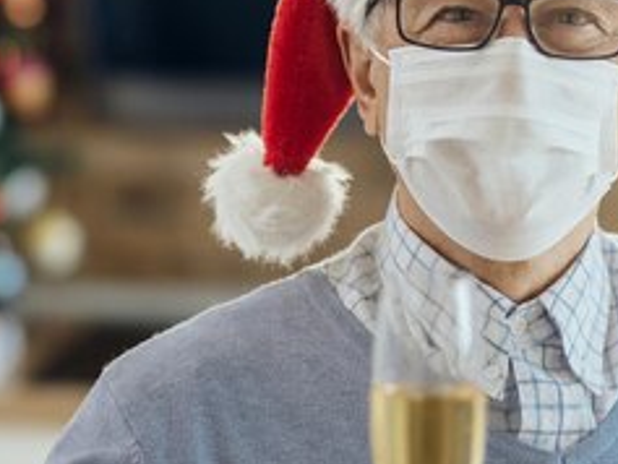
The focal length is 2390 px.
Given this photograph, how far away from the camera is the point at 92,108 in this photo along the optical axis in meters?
3.93

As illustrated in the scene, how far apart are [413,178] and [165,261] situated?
2.50 meters

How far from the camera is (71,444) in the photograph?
57.5 inches

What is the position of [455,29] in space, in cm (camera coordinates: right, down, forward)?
(9, -12, 146)

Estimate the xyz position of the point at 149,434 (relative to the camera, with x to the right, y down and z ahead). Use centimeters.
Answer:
(-10, 12, 144)

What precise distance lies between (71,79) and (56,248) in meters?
0.43

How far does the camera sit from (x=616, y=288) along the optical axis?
156cm

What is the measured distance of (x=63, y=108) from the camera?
393 centimetres

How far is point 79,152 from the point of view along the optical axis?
3899mm

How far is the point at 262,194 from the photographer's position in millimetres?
1612

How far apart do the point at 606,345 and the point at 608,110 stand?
0.15 metres

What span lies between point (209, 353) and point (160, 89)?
2347 millimetres

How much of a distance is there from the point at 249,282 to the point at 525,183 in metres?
2.49

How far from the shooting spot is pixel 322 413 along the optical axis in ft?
4.75

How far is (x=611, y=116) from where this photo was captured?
4.89 feet

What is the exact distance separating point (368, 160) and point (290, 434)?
2.47 meters

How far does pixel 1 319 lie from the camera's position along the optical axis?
3463 mm

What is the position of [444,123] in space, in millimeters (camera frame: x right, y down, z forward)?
(82, -66, 1455)
